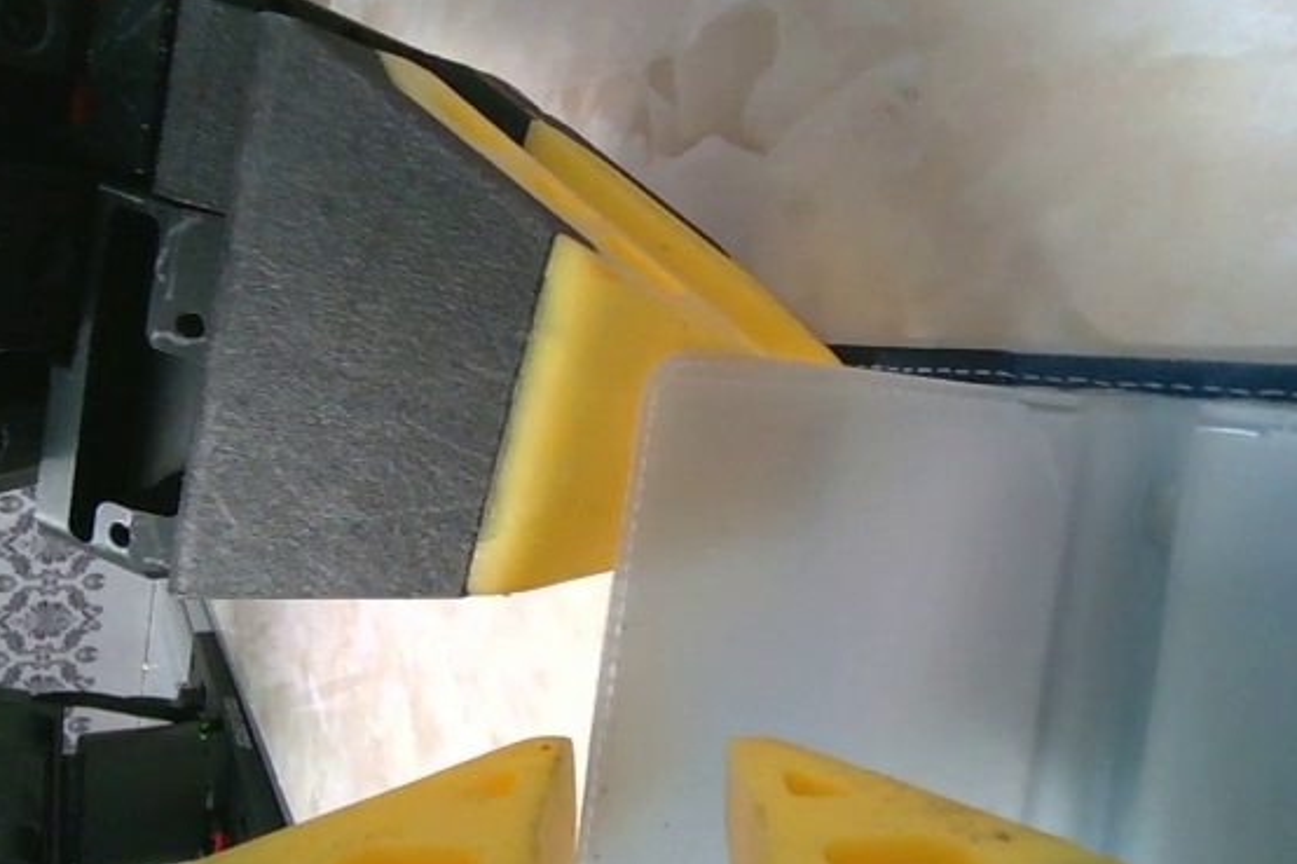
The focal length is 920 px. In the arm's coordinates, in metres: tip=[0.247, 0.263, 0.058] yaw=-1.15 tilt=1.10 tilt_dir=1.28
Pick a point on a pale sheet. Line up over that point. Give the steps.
Pale sheet: at (834, 565)
Spot straight below the gripper: (935, 740)
Gap right in the picture ≈ 0.008 m (as if seen from straight overhead; perspective puts the point's pixel left of the landing spot)
Gap up in the picture ≈ 0.022 m
Picture right, in the arm's axes = (cos(yaw), sin(yaw)) = (cos(-1.15), sin(-1.15)) = (0.408, -0.913)
Picture up, in the arm's axes = (-sin(yaw), cos(yaw)) = (0.913, 0.408)
Move = gap right · picture right + gap up · picture up = 0.008 · (0.408, -0.913) + 0.022 · (0.913, 0.408) = (0.023, 0.002) m
New position = tip + move = (0.247, 0.263) + (0.023, 0.002) = (0.270, 0.265) m
Distance to move = √(0.023² + 0.002²) = 0.023 m
Lined up to begin with (within 0.02 m)? 0.023 ≥ 0.02, so no
